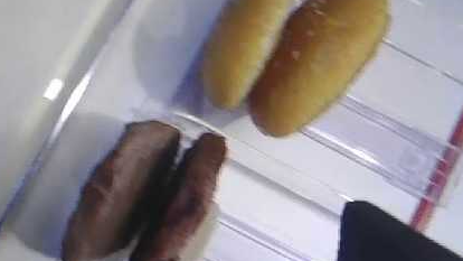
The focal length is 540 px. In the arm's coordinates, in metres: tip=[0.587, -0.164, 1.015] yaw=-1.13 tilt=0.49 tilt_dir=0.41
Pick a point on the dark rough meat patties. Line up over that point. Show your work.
Dark rough meat patties: pixel (144, 214)
Spot straight below the gripper: (144, 201)
Gap right in the picture ≈ 0.001 m
Gap up in the picture ≈ -0.008 m
Picture right, in the arm's axes = (cos(yaw), sin(yaw)) = (cos(-1.13), sin(-1.13)) = (0.427, -0.904)
Picture up, in the arm's axes = (-sin(yaw), cos(yaw)) = (0.904, 0.427)
Move = gap right · picture right + gap up · picture up = 0.001 · (0.427, -0.904) + (-0.008) · (0.904, 0.427) = (-0.007, -0.004) m
Target = tip + move = (0.587, -0.164) + (-0.007, -0.004) = (0.580, -0.168) m
Distance to move = √((-0.007)² + (-0.004)²) = 0.008 m
Already lined up (within 0.02 m)? 0.008 < 0.02, so yes
